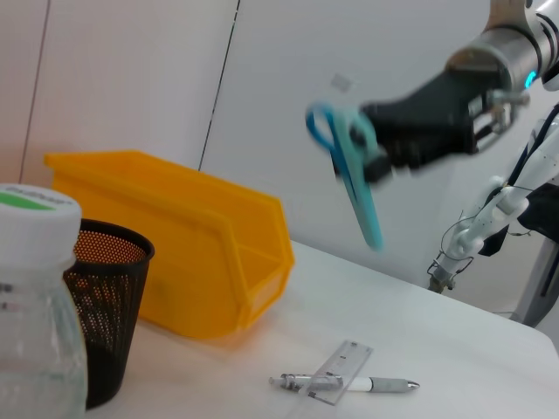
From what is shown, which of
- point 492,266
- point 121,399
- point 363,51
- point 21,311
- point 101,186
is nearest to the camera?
point 21,311

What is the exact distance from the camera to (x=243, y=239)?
556 mm

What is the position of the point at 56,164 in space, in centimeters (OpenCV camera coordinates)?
(-18.7, -4.1, 46.2)

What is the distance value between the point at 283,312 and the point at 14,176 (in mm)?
306

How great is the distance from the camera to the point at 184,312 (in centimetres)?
45.4

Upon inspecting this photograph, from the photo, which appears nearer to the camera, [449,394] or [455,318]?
[449,394]

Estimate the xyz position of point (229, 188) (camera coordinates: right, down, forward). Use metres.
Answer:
(-0.046, -0.025, 0.556)

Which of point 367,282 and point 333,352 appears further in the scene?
point 367,282

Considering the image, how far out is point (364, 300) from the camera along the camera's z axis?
2.207 ft

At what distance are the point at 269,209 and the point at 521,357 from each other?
1.169 ft

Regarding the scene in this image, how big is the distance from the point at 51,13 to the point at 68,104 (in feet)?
0.314

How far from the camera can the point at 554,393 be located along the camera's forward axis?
561 mm

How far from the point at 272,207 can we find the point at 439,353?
24.3 cm

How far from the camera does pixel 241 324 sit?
444 millimetres

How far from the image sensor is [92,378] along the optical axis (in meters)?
0.337

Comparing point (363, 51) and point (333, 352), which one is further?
point (363, 51)

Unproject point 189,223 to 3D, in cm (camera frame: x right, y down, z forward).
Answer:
(-6.9, 1.0, 43.2)

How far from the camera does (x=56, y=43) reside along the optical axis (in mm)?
531

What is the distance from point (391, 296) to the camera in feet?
2.356

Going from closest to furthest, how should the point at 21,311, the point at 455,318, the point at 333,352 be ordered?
the point at 21,311 → the point at 333,352 → the point at 455,318

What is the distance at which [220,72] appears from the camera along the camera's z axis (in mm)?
884

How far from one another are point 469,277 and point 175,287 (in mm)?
2198

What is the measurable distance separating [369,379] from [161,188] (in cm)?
28.9
